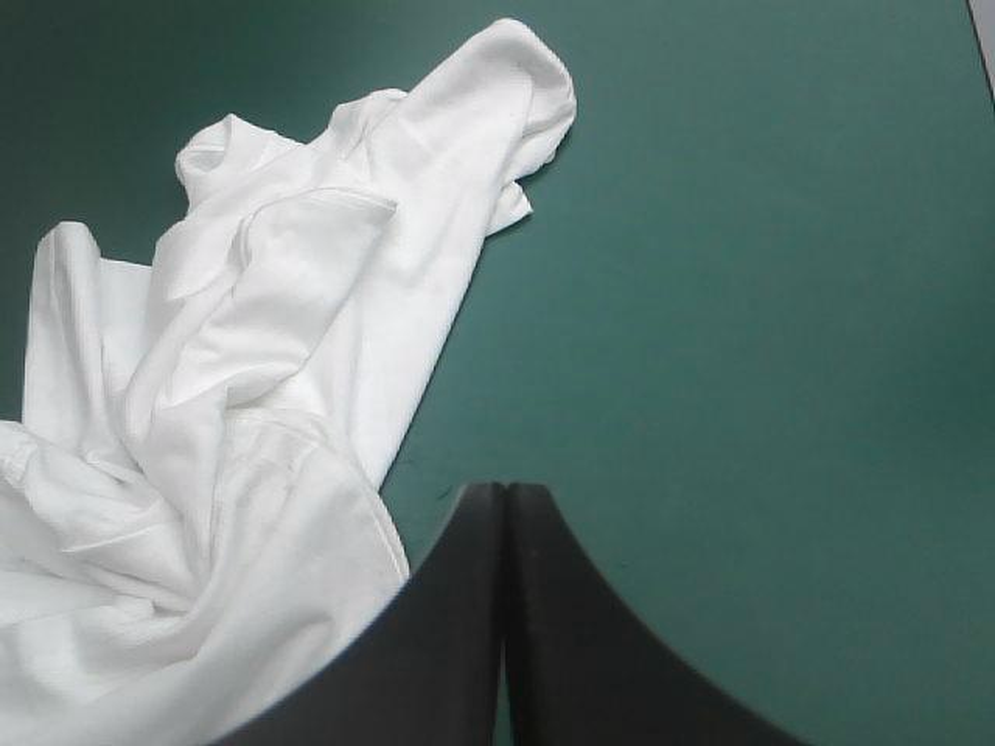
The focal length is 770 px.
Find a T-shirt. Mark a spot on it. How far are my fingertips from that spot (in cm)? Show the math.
Where the fingertips would meet: at (504, 538), depth: about 12.2 cm
T-shirt: at (233, 390), depth: about 36.3 cm
Ahead = object depth - fingertip depth = 36.3 - 12.2 = 24.1 cm
Right of the fingertips: about -12.5 cm
Down from the fingertips: about -0.7 cm
Distance = sqrt(ahead^2 + right^2 + down^2) = sqrt(24.1^2 + (-12.5)^2 + (-0.7)^2) = 27.2 cm
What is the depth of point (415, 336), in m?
0.38
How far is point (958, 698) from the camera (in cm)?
33.5
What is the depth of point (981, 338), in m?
0.41
